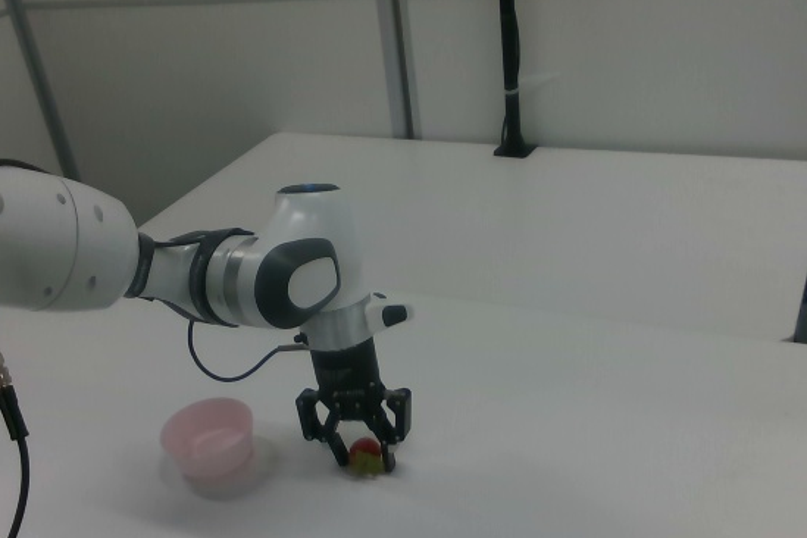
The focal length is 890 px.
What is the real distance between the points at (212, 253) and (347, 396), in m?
0.242
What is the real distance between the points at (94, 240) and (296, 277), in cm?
23.5
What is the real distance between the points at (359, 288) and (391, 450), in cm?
20.8
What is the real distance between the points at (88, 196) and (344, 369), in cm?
38.1
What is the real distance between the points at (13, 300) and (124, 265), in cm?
8.9
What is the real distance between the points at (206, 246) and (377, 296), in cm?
20.4
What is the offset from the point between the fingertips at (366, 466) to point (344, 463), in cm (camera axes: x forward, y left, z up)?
0.8, 2.7, 0.2
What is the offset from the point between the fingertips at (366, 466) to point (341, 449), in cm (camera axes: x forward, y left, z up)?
0.2, 3.1, 2.1
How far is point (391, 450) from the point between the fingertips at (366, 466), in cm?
5.0
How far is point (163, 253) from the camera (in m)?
0.908
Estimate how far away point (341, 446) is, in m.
1.095
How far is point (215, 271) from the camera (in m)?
0.903
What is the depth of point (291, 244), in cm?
89.5
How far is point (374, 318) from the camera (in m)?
0.998
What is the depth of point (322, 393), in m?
1.053
